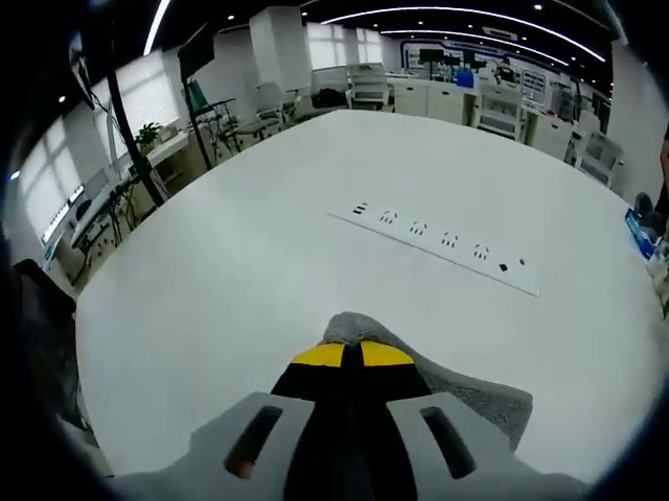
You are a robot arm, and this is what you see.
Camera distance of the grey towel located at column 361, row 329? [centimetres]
12.1 cm.

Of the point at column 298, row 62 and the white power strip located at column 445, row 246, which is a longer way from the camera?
The point at column 298, row 62.

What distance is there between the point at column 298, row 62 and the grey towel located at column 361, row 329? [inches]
183.8 in.

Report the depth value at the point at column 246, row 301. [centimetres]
21.3 cm.

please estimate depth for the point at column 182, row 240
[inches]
12.0 in.

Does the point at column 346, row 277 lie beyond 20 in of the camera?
No.

